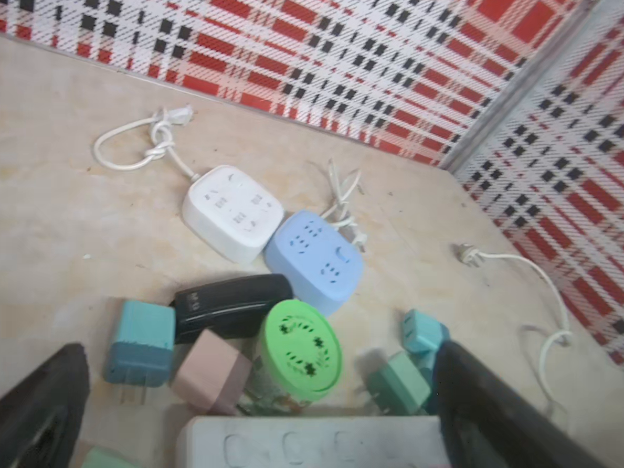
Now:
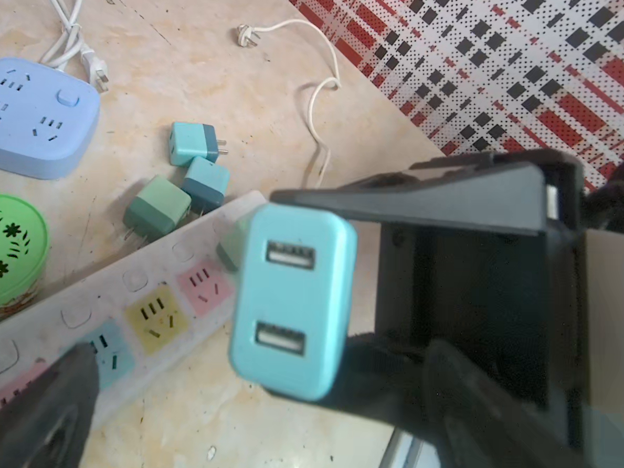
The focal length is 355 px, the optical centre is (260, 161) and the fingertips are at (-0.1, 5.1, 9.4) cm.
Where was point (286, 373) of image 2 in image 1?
out of view
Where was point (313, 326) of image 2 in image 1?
out of view
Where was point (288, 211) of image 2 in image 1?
out of view
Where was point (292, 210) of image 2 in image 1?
out of view
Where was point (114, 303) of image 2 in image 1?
[373, 458]
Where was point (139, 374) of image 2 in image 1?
out of view
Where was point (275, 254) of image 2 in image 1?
out of view
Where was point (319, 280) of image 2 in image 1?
out of view
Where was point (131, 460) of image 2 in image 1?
out of view
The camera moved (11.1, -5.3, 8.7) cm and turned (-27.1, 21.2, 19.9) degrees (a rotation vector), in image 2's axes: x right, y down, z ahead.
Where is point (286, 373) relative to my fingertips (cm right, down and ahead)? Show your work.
Same point in image 1: out of view, so can't triangulate
Depth by eye ≈ 8.9 cm
Right of the camera ≈ 0.6 cm
Down from the camera ≈ 4.9 cm
Offset = (right, down, depth) - fingertips = (0.6, 4.9, 8.9) - (-0.1, 5.1, 9.4) = (0.7, -0.2, -0.5) cm
Between the fingers? yes
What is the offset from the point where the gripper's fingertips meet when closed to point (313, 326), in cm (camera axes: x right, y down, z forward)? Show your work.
Same point in image 1: out of view, so can't triangulate
Depth by eye ≈ 8.6 cm
Right of the camera ≈ 1.3 cm
Down from the camera ≈ 3.7 cm
Offset = (right, down, depth) - fingertips = (1.3, 3.7, 8.6) - (-0.1, 5.1, 9.4) = (1.4, -1.4, -0.8) cm
Between the fingers? maybe
